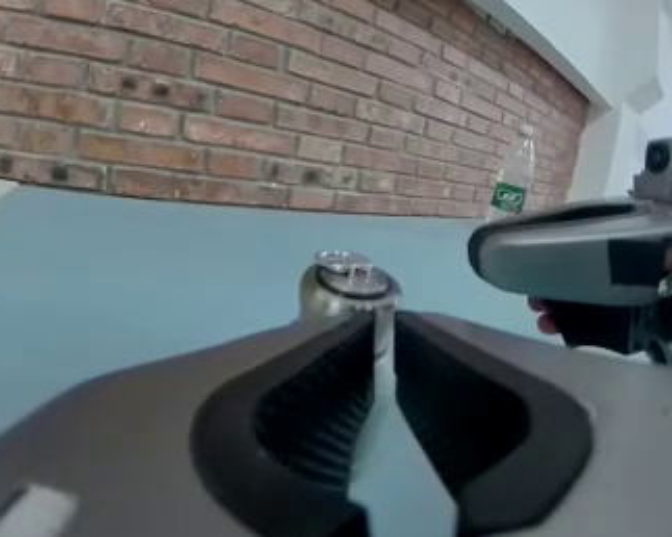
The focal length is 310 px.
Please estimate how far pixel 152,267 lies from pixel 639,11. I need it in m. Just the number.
2.144

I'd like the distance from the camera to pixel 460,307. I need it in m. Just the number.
0.455

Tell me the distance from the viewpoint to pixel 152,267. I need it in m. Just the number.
0.383

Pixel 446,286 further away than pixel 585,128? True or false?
false

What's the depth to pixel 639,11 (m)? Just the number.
0.765

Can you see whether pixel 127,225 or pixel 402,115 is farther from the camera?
pixel 402,115

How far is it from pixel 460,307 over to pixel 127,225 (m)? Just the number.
0.514

